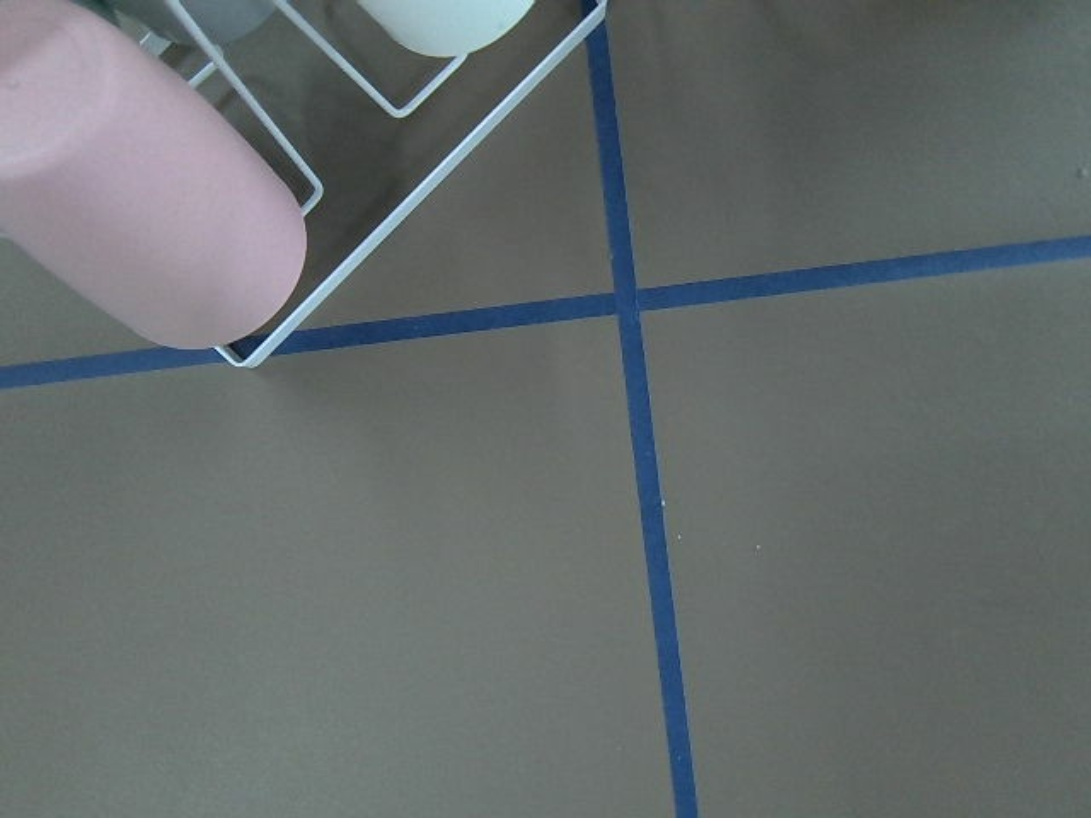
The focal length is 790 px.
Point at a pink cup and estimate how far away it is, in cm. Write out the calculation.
Position in the image: (133, 195)
Opposite edges: (51, 269), (191, 89)
Apparent span = √((191 - 51)² + (269 - 89)²) = 228 px
Real span ≈ 6.8 cm
Distance = focal length · real span / apparent span = 790 · 6.8 / 228 = 23.6 cm
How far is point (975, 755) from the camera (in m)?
0.353
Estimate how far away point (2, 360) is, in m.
0.357
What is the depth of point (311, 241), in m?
0.354
